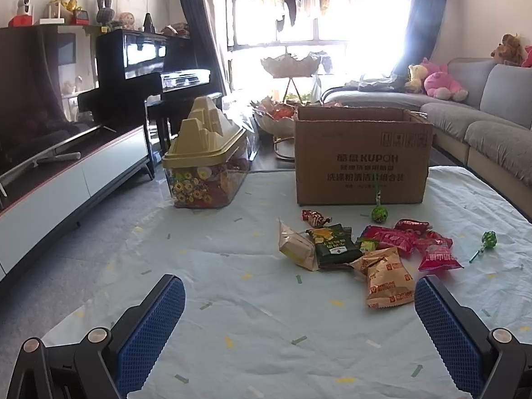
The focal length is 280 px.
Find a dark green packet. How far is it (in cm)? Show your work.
Location: (336, 248)
Opposite edges: (315, 251), (351, 238)
Apparent size = √((351 − 315)² + (251 − 238)²) = 38 px
Physical size ≈ 5.0 cm
Distance from the camera = focal length × physical size ÷ apparent size = 280 × 5.0 ÷ 38 = 36.8 cm
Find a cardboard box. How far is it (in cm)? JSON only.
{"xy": [346, 148], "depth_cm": 43.6}
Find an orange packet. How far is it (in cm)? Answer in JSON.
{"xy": [392, 285], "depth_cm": 27.3}
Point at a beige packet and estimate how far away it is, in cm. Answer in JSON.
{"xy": [298, 248], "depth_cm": 33.3}
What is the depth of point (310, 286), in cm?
31.0
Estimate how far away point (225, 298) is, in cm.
29.4
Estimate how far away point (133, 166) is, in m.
1.53
